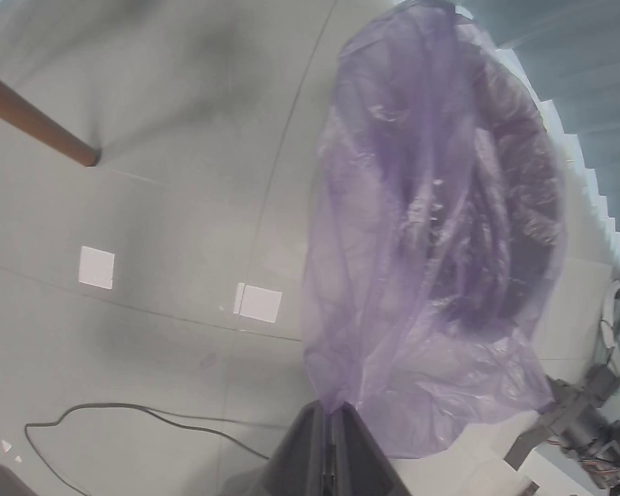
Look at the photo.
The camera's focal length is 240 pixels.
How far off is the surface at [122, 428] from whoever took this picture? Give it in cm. 29.8 cm or so.
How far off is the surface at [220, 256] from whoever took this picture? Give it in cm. 33.3 cm or so.
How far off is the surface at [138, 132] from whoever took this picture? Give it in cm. 29.2 cm or so.
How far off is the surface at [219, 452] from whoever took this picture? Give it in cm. 34.0 cm or so.
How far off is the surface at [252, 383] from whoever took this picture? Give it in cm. 35.2 cm or so.
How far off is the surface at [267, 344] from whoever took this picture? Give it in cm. 35.5 cm or so.
